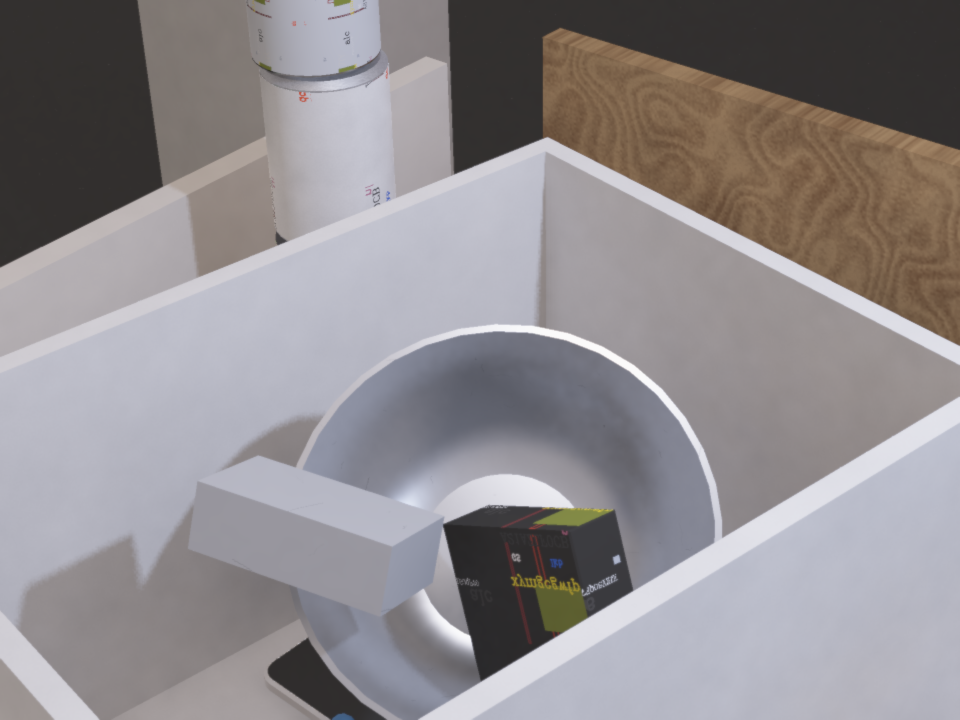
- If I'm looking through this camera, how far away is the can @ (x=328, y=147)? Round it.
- The range from the camera to the can @ (x=328, y=147) is 1.02 meters.
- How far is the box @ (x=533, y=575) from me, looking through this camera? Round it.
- Relative to the camera, the box @ (x=533, y=575) sits at a depth of 0.74 meters.
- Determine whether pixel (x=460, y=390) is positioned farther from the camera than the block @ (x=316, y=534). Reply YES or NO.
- YES.
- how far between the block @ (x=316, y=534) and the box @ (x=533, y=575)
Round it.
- The block @ (x=316, y=534) and the box @ (x=533, y=575) sit about 0.09 meters from each other.
